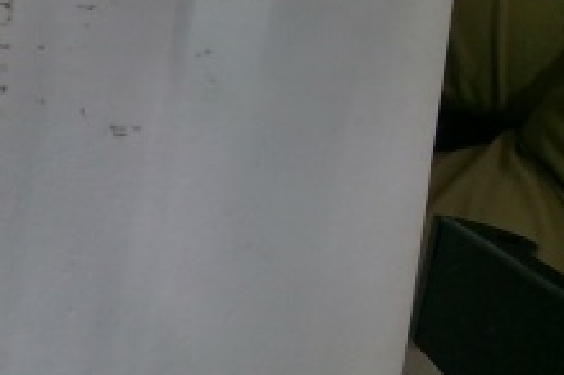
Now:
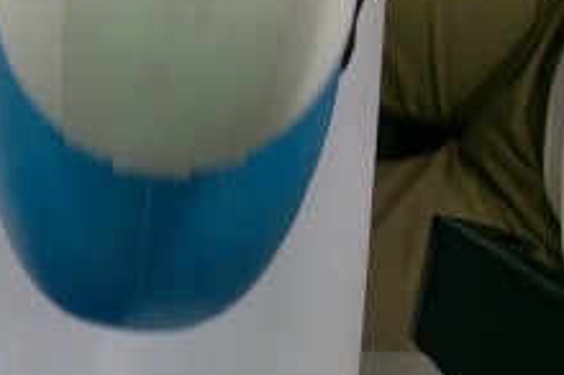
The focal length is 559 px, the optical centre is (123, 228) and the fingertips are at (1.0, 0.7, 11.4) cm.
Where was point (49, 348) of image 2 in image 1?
[73, 299]
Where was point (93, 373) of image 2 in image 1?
[116, 331]
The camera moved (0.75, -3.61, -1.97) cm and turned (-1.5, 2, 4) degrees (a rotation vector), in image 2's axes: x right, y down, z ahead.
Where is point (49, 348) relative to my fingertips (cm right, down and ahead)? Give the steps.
In image 1: (73, 299)
Lens distortion: small
Corrected for the turn = (73, 299) rotated by (1.5, -2, -4) degrees = (58, 288)
Disparity in y = 288 − 348 = -60 px
Pixels from centre = 288 − 228 = 60 px
Depth = (focal length × move down − pixels from centre × move ahead) / disparity = (559 × (-3.61) − 60 × (-1.97)) / (-60) = (-2017.99 − (-118.2)) / (-60) = -1899.79 / (-60) = 31.7 cm
Right of the camera = (x − centre x) × depth / focal length = (49 − 123) × 31.7 / 559 = -4.2 cm
Down from the camera = (y − centre y) × depth / focal length = (348 − 228) × 31.7 / 559 = 6.8 cm
From the fingertips = (right, down, depth) − fingertips = (-4.2, 6.8, 31.7) − (1.0, 0.7, 11.4) = (-5.2, 6.1, 20.3) cm
Is that point where the fingertips would close? no
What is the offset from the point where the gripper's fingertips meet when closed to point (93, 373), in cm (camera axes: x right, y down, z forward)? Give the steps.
In image 1: (116, 331)
Lens distortion: small
Corrected for the turn = (116, 331) rotated by (1.5, -2, -4) degrees = (103, 317)
Disparity in y = 317 − 373 = -56 px
Pixels from centre = 317 − 228 = 89 px
Depth = (focal length × move down − pixels from centre × move ahead) / disparity = (559 × (-3.61) − 89 × (-1.97)) / (-56) = (-2017.99 − (-175.33)) / (-56) = -1842.66 / (-56) = 32.9 cm
Right of the camera = (x − centre x) × depth / focal length = (93 − 123) × 32.9 / 559 = -1.8 cm
Down from the camera = (y − centre y) × depth / focal length = (373 − 228) × 32.9 / 559 = 8.5 cm
From the fingertips = (right, down, depth) − fingertips = (-1.8, 8.5, 32.9) − (1.0, 0.7, 11.4) = (-2.8, 7.8, 21.5) cm
Is that point where the fingertips would close? no
